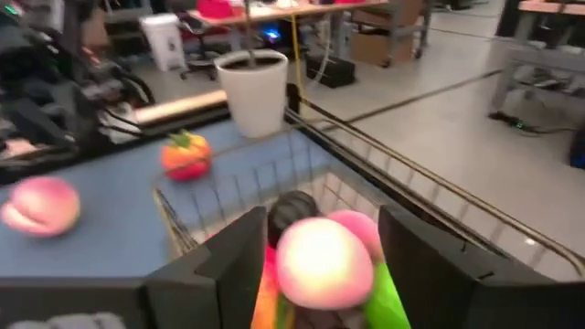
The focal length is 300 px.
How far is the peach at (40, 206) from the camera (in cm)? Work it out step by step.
True size: about 7.3 cm
Endpoints: (40, 177), (40, 236)
Apparent size = 236 - 177 = 59 px
Depth = focal length * true size / apparent size = 300 * 7.3 / 59 = 37.1 cm
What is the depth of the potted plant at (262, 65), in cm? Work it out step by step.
True size: about 12.7 cm
Endpoints: (219, 80), (286, 57)
Apparent size = sqrt((286 - 219)^2 + (80 - 57)^2) = 71 px
Depth = focal length * true size / apparent size = 300 * 12.7 / 71 = 53.7 cm
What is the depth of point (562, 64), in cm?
172.4
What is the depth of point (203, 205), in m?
0.426
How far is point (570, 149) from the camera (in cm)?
180.1
